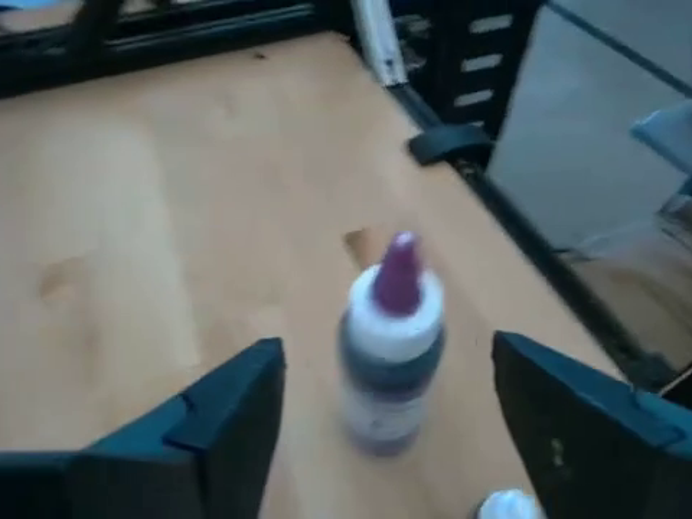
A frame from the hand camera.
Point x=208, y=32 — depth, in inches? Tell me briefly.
In camera coordinates, point x=208, y=32 has a depth of 16.8 inches.

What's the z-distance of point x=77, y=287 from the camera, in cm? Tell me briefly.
Point x=77, y=287 is at a depth of 26.3 centimeters.

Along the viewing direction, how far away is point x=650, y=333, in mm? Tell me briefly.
Seen from the camera, point x=650, y=333 lies at a depth of 458 millimeters.

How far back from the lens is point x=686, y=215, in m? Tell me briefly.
The camera sees point x=686, y=215 at a depth of 0.548 meters.

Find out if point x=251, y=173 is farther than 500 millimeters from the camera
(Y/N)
N.

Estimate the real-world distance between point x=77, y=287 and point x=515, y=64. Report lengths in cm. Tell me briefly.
Going straight from point x=77, y=287 to point x=515, y=64 covers 52.5 centimeters.

